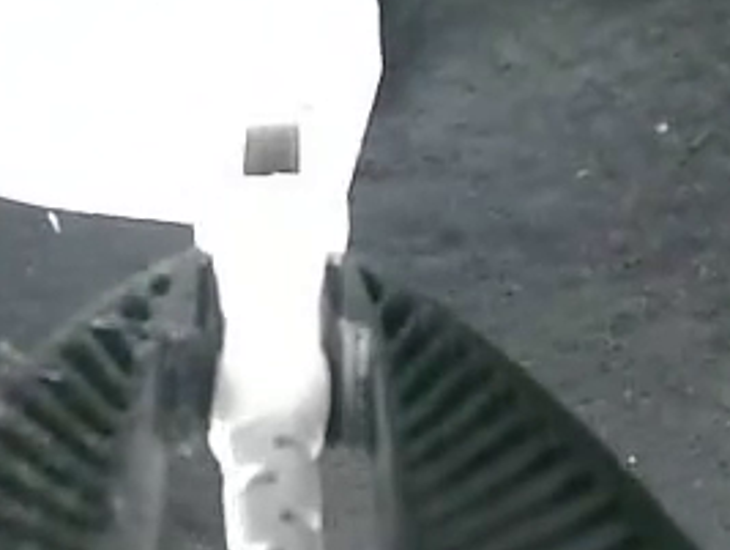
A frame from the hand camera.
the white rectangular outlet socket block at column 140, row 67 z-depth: 13 centimeters
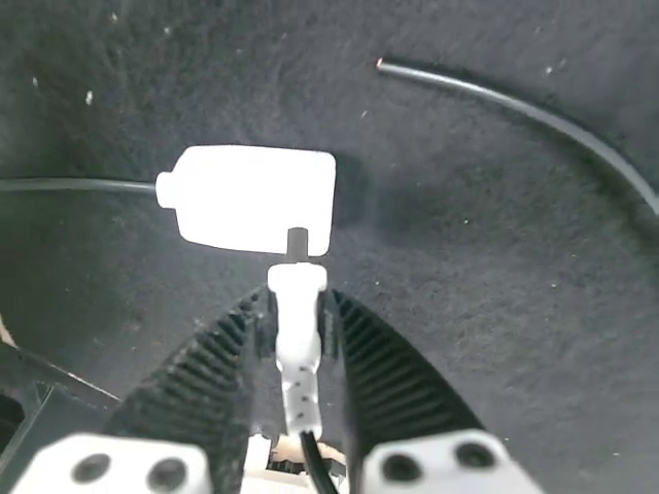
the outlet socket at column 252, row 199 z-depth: 13 centimeters
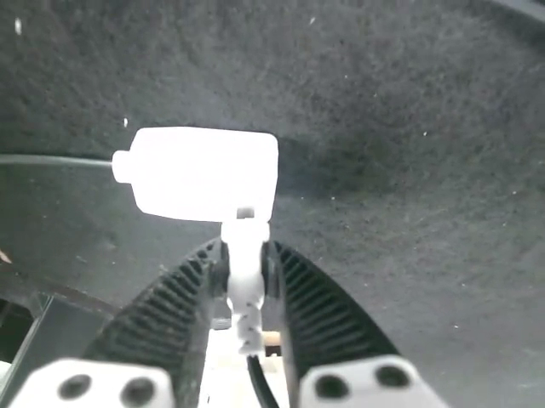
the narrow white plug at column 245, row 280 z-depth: 13 centimeters
